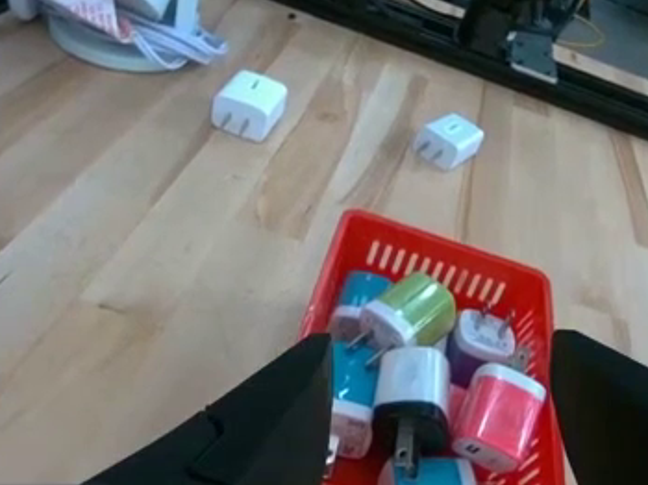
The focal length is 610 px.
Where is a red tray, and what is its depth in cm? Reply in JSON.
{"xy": [378, 247], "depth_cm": 31.3}
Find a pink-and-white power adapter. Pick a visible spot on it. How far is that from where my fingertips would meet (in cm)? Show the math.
Where the fingertips would meet: at (458, 363), depth: about 10.9 cm
Pink-and-white power adapter: at (506, 395), depth: about 24.7 cm
Ahead = object depth - fingertip depth = 24.7 - 10.9 = 13.8 cm
Right of the fingertips: about 3.3 cm
Down from the fingertips: about 3.6 cm
Straight-line distance = sqrt(ahead^2 + right^2 + down^2) = sqrt(13.8^2 + 3.3^2 + 3.6^2) = 14.6 cm
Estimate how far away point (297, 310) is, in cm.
32.9
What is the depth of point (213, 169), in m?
0.39
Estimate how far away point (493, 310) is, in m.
0.33
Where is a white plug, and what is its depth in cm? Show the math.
Position in the image: (250, 99)
Opposite edges: (219, 93), (280, 117)
Size in pixels = sqrt((280 - 219)^2 + (117 - 93)^2) = 66 px
Real size: about 4.3 cm
Depth = focal length * real size / size in pixels = 610 * 4.3 / 66 = 39.7 cm
